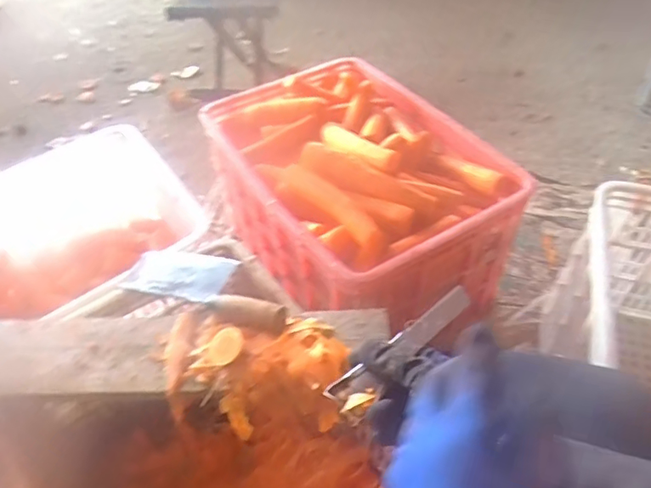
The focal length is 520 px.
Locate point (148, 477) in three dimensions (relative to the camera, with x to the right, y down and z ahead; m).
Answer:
(-0.261, 0.344, 0.765)

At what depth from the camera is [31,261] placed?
3.146 feet

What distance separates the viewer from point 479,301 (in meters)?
0.91

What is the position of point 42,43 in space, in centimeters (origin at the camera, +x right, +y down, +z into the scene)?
(-98.8, -69.8, 180.7)

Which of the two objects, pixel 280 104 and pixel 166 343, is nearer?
pixel 166 343

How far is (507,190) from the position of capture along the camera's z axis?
830mm

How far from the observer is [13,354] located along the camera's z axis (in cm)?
59.9

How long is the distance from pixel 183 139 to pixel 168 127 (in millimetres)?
63

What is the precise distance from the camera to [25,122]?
1473mm

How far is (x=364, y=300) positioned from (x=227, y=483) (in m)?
0.34

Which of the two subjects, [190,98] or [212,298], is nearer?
[212,298]

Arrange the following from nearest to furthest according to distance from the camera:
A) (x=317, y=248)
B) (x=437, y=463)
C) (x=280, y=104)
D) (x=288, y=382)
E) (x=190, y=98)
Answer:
1. (x=437, y=463)
2. (x=288, y=382)
3. (x=317, y=248)
4. (x=280, y=104)
5. (x=190, y=98)

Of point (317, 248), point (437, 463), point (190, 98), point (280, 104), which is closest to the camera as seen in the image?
point (437, 463)

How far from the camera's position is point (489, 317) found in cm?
95.1

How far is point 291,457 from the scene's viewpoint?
0.71 metres

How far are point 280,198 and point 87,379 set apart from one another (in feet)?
1.17

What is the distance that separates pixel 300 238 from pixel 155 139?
32.21 inches

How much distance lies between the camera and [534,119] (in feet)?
4.60

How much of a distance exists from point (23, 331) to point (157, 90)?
1063 millimetres

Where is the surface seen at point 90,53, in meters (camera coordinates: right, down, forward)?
(-0.781, -0.634, 1.723)

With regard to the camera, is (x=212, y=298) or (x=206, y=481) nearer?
(x=212, y=298)

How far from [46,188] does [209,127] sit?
0.31 metres

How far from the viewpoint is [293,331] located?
59.8 cm
